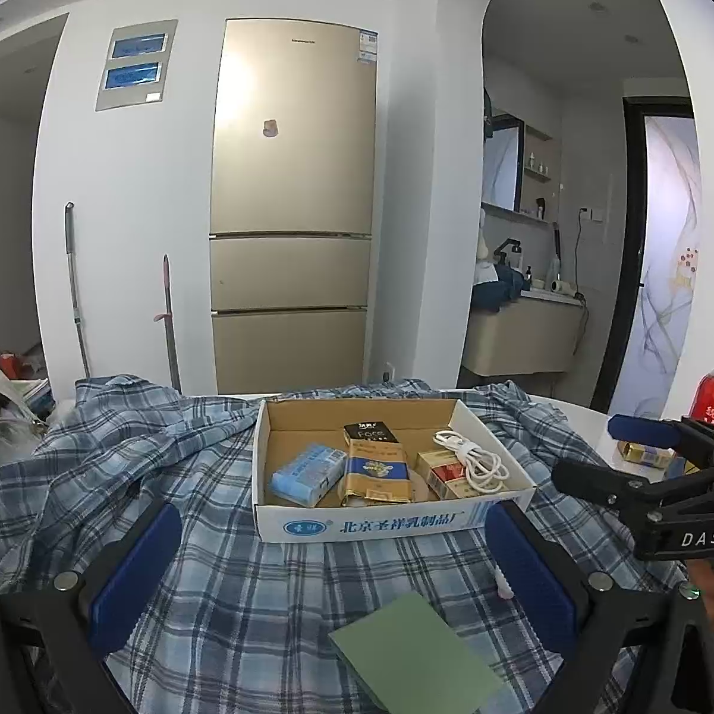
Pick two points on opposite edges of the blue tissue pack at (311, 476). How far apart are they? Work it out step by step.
True size ≈ 4.2 cm
Edge pixels: (294, 459), (327, 492)
Apparent size = √((327 − 294)² + (492 − 459)²) = 47 px
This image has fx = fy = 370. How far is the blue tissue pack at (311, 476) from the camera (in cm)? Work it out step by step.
Distance from the camera = focal length × true size ÷ apparent size = 370 × 4.2 ÷ 47 = 33.1 cm
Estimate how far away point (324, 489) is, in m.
0.318
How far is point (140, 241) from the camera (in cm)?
134.1
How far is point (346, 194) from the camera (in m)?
1.048
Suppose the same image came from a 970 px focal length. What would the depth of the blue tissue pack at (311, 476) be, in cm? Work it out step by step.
Distance from the camera = focal length × true size ÷ apparent size = 970 × 4.2 ÷ 47 = 86.7 cm
